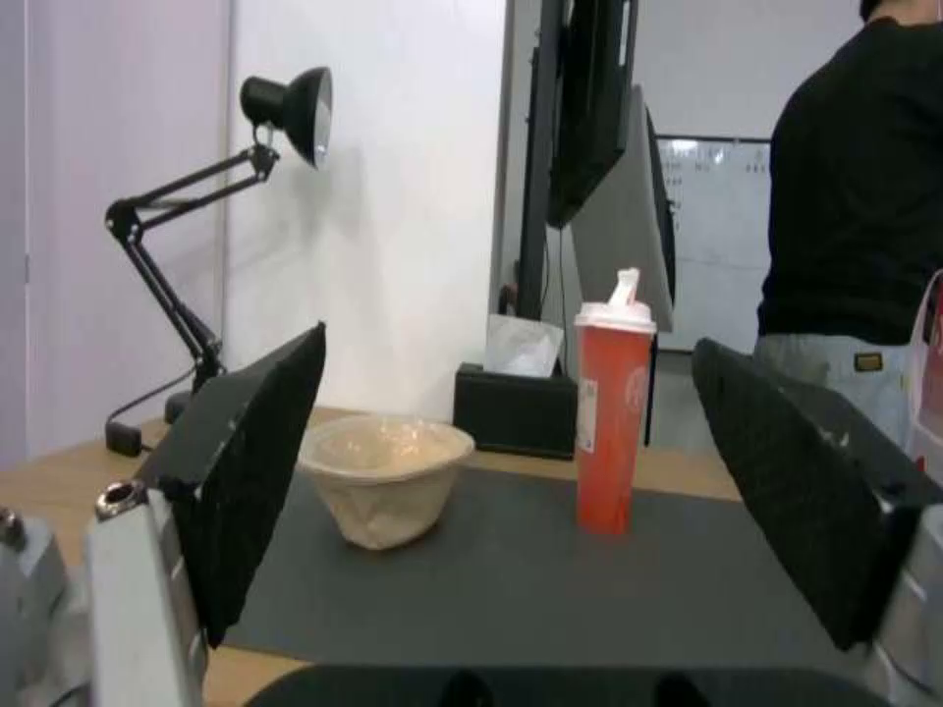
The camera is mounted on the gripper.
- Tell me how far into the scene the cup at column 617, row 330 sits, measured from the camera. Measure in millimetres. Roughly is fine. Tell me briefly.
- Its depth is about 487 millimeters.
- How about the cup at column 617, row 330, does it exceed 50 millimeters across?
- Yes.
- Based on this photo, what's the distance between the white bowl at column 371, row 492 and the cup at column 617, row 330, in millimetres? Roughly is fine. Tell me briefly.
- About 269 millimeters, straight-line.
